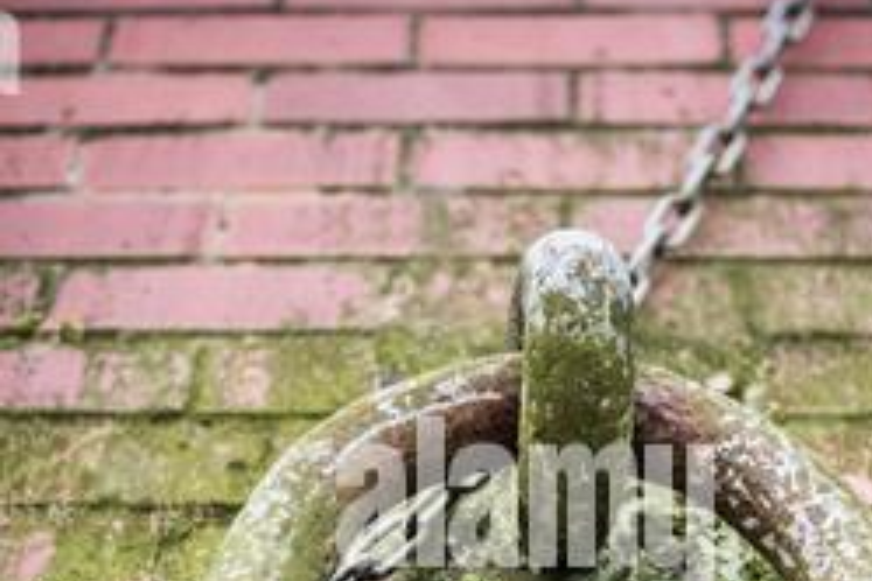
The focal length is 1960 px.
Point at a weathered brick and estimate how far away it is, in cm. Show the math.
Pixel: (239, 162)
Endpoints: (85, 162), (393, 159)
Size in the image = sqrt((393 - 85)^2 + (162 - 159)^2) = 308 px
Actual size ≈ 21.3 cm
Distance = focal length * actual size / size in the image = 1960 * 21.3 / 308 = 135.5 cm
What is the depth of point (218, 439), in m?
1.22
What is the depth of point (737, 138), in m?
1.34
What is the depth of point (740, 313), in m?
1.28
